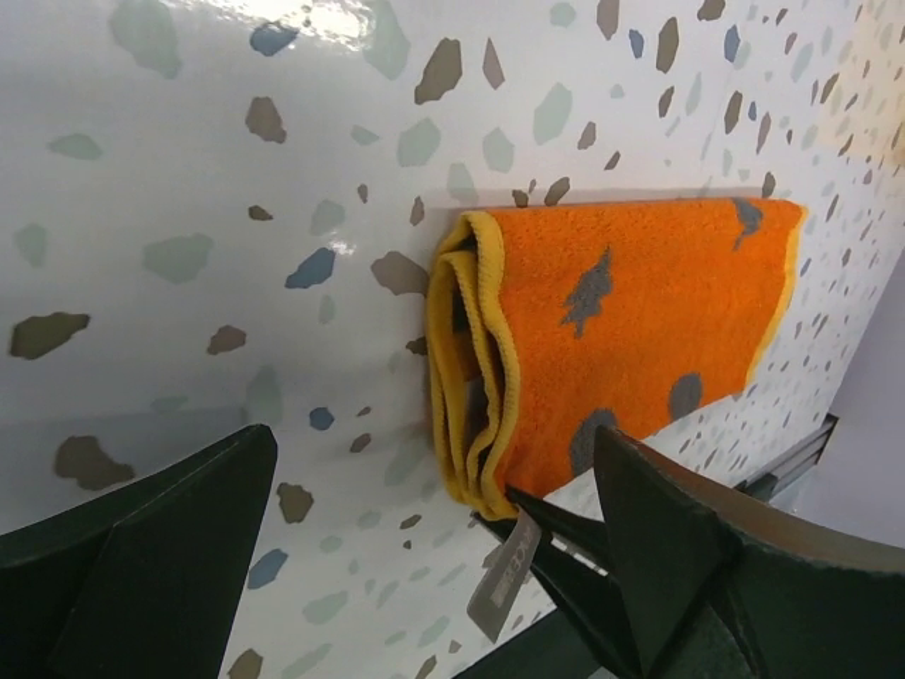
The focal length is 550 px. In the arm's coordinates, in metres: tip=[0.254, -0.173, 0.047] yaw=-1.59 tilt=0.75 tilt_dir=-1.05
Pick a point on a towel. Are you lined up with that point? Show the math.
Towel: at (580, 318)
Spot straight below the gripper: (355, 374)
Gap right in the image ~ 0.092 m
Gap up in the image ~ -0.001 m
Image right, in the arm's axes = (cos(yaw), sin(yaw)) = (cos(-1.59), sin(-1.59)) = (-0.019, -1.000)
Image up, in the arm's axes = (-sin(yaw), cos(yaw)) = (1.000, -0.019)
Move = gap right * image right + gap up * image up = 0.092 * (-0.019, -1.000) + (-0.001) * (1.000, -0.019) = (-0.003, -0.092) m
Goal = tip + move = (0.254, -0.173) + (-0.003, -0.092) = (0.251, -0.265) m
Length of the move = sqrt((-0.003)**2 + (-0.092)**2) = 0.092 m
Lined up (within 0.02 m)? 0.092 >= 0.02, so no
